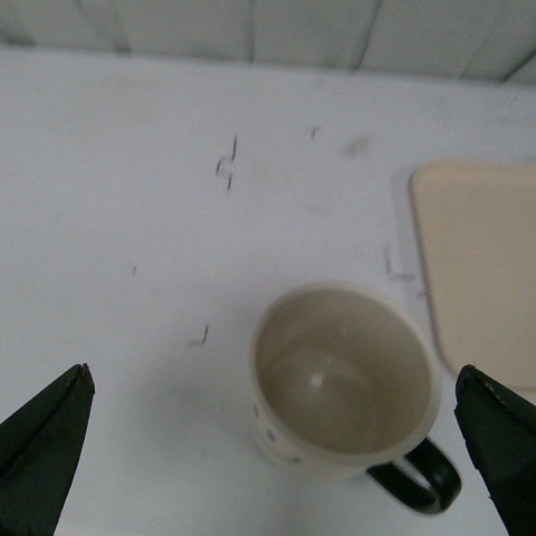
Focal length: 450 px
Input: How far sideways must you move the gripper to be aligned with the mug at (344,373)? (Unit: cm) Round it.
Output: Just about 7 centimetres to the right.
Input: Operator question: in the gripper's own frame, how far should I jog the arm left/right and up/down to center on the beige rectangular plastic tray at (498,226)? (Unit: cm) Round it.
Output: Shift 23 centimetres to the right and 8 centimetres down.
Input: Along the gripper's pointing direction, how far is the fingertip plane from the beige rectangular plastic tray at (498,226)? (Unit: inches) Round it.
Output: Approximately 11 inches.
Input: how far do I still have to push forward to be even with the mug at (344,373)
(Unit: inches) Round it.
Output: Approximately 5 inches.
